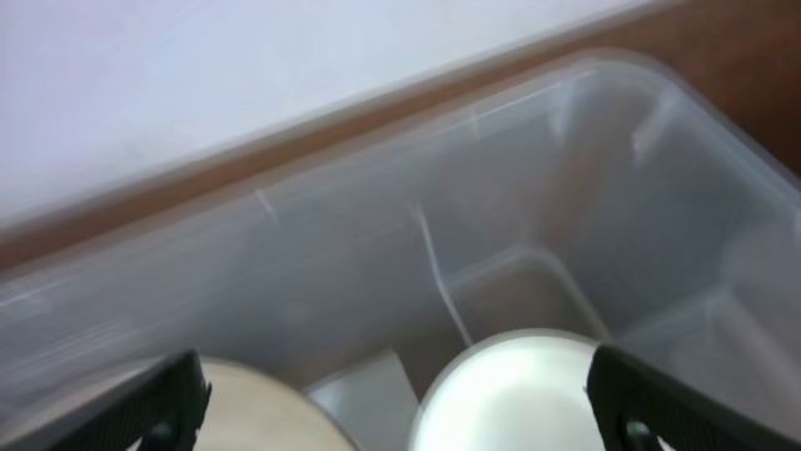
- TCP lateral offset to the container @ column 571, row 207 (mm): 89 right
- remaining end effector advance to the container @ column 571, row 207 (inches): 5
